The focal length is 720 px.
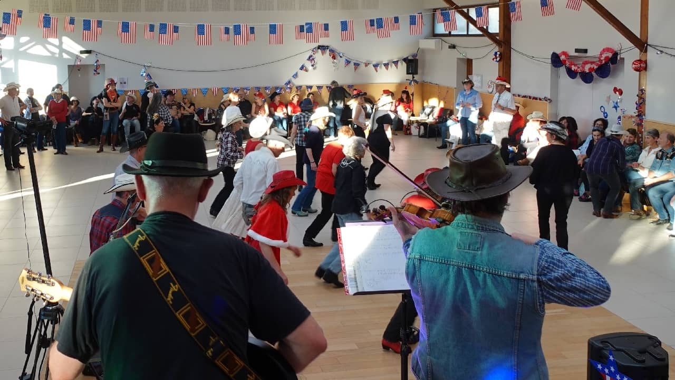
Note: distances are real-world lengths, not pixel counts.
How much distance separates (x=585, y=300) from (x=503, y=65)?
12885 mm

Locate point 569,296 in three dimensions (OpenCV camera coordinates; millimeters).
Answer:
(719, 330, 2225)

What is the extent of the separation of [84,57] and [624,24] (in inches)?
474

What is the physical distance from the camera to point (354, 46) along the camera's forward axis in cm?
1838

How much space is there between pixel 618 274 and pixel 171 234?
6.04m

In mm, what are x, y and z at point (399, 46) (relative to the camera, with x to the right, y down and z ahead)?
(1611, -3722, 18641)

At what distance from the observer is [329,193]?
755 cm

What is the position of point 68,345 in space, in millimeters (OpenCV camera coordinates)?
(-666, 385, 1777)

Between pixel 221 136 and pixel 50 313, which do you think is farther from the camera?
pixel 221 136

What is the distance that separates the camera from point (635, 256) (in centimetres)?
745

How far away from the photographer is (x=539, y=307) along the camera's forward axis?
2.26 m

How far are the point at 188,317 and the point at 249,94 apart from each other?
55.0 feet

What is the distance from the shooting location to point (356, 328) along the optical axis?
5.54m

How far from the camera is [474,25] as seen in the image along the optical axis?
14.4 metres

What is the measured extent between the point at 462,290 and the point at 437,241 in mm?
178

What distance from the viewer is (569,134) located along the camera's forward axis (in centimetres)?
1120

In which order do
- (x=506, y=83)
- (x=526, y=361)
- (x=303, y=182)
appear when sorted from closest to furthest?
(x=526, y=361), (x=303, y=182), (x=506, y=83)

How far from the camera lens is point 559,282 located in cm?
222

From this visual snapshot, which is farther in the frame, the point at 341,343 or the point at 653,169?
the point at 653,169

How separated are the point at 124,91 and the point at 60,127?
9.10ft

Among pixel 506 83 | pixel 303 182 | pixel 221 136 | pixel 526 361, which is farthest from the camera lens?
pixel 506 83

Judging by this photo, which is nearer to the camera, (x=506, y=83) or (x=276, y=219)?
(x=276, y=219)

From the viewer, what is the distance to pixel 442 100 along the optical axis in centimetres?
1734
